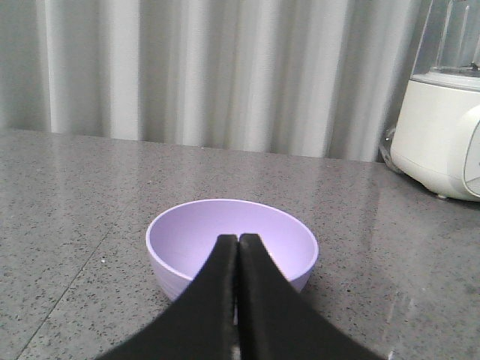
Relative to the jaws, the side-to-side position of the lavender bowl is 1.9 in left.
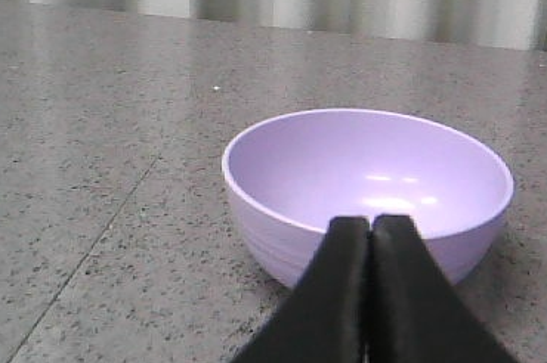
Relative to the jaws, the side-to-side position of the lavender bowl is 1.4 in left.
